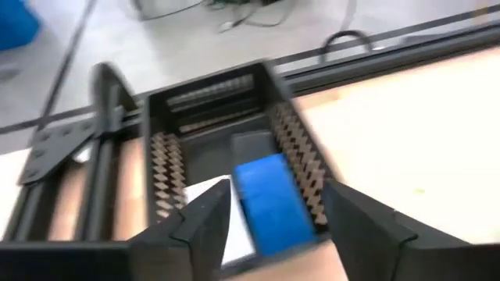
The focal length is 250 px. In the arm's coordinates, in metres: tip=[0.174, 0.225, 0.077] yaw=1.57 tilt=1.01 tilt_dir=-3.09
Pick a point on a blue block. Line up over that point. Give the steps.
Blue block: at (269, 203)
Where the gripper would land: (275, 227)
Error right in the picture ≈ -0.003 m
Error up in the picture ≈ 0.015 m
Picture right, in the arm's axes = (cos(yaw), sin(yaw)) = (cos(1.57), sin(1.57)) = (0.001, 1.000)
Picture up, in the arm's axes = (-sin(yaw), cos(yaw)) = (-1.000, 0.001)
Move = error right × picture right + error up × picture up = -0.003 × (0.001, 1.000) + 0.015 × (-1.000, 0.001) = (-0.015, -0.003) m
Target = tip + move = (0.174, 0.225) + (-0.015, -0.003) = (0.159, 0.222) m
Length of the move = √((-0.015)² + (-0.003)²) = 0.015 m
Lined up already (within 0.02 m)? 0.015 < 0.02, so yes
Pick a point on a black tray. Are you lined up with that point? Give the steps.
Black tray: at (211, 86)
Where the gripper would land: (275, 227)
Error right in the picture ≈ -0.050 m
Error up in the picture ≈ 0.127 m
Picture right, in the arm's axes = (cos(yaw), sin(yaw)) = (cos(1.57), sin(1.57)) = (0.001, 1.000)
Picture up, in the arm's axes = (-sin(yaw), cos(yaw)) = (-1.000, 0.001)
Move = error right × picture right + error up × picture up = -0.050 × (0.001, 1.000) + 0.127 × (-1.000, 0.001) = (-0.127, -0.050) m
Target = tip + move = (0.174, 0.225) + (-0.127, -0.050) = (0.047, 0.175) m
Length of the move = √((-0.127)² + (-0.050)²) = 0.136 m
Lined up (within 0.02 m)? 0.136 ≥ 0.02, so no
